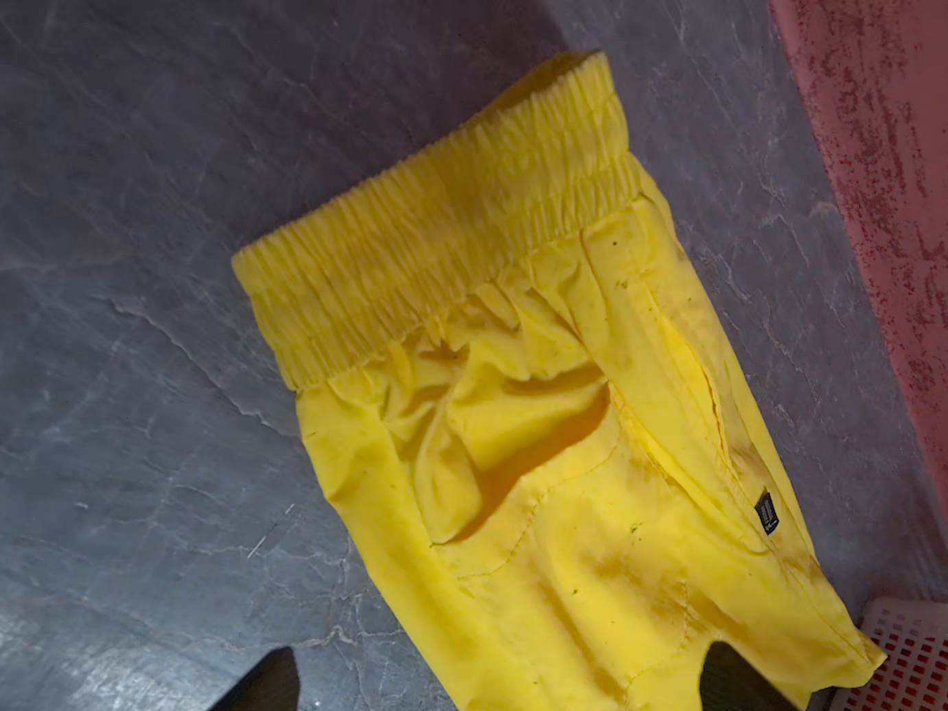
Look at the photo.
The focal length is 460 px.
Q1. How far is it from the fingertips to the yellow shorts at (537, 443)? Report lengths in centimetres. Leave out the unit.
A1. 12.2

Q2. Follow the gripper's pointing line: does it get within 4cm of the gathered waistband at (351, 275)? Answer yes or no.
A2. no

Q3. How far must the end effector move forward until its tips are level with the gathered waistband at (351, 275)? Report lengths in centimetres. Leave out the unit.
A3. 9.7

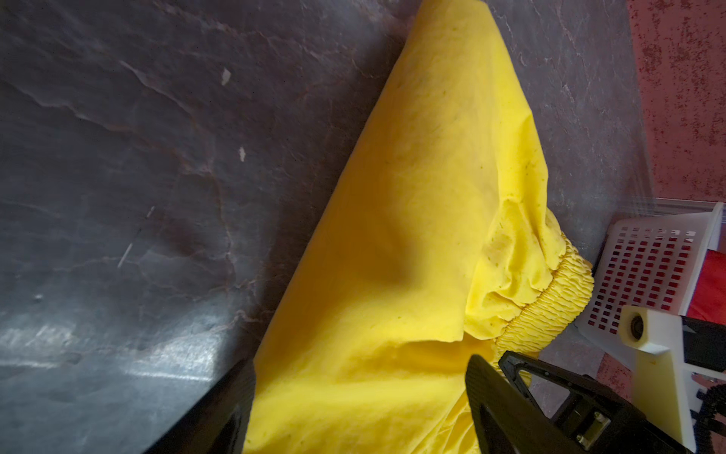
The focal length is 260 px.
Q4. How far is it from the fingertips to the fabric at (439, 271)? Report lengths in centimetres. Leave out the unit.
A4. 5.7

